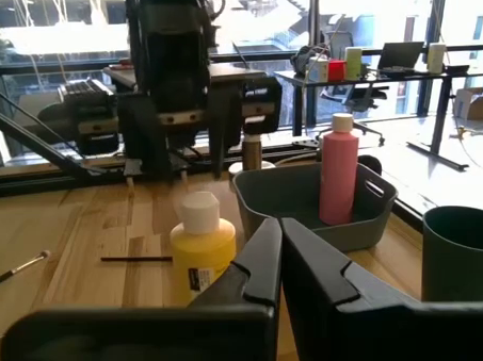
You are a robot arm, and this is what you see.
### If someone dragged the yellow bottle at (x=200, y=236) to the pink bottle at (x=341, y=141), would that drag bring the object closer to the camera or farther from it?
(A) closer
(B) farther
B

### What horizontal direction in the frame should the pink bottle at (x=341, y=141) be shifted so that it lines up with the gripper?
(A) right
(B) left
B

### Look at the yellow bottle at (x=200, y=236): is the pink bottle at (x=341, y=141) to its left or its right in the photo?
(A) left
(B) right
B

### Looking at the photo, should the gripper move up or down to increase its distance from the yellow bottle at (x=200, y=236)?
(A) up
(B) down
A

